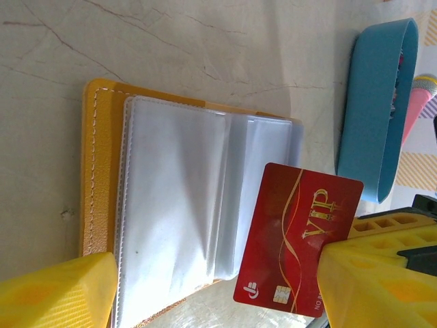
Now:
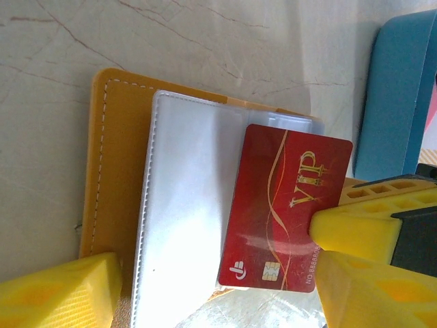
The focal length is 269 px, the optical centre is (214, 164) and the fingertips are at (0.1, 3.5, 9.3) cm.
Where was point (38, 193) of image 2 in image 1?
[26, 179]
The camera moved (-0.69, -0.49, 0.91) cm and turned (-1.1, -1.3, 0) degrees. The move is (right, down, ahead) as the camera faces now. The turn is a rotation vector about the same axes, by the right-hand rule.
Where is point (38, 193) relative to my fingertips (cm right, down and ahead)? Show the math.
Same point in image 1: (26, 179)
Lens distortion: small
With the camera's turn undone = (26, 179) rotated by (1.1, 1.3, 0) degrees = (35, 174)
Shift in y = 174 - 193 = -19 px
Pixels from centre = 174 - 164 = 10 px
Depth = (focal length * move down - pixels from centre * move ahead) / shift = (269 * (-0.49) - 10 * 0.91) / (-19) = (-131.81 - 9.1) / (-19) = -140.91 / (-19) = 7.4 cm
Right of the camera = (x - centre x) * depth / focal length = (38 - 214) * 7.4 / 269 = -4.8 cm
Down from the camera = (y - centre y) * depth / focal length = (193 - 164) * 7.4 / 269 = 0.8 cm
From the fingertips = (right, down, depth) - fingertips = (-4.8, 0.8, 7.4) - (0.1, 3.5, 9.3) = (-4.9, -2.7, -1.9) cm
Would closing now pinch that exact spot? no
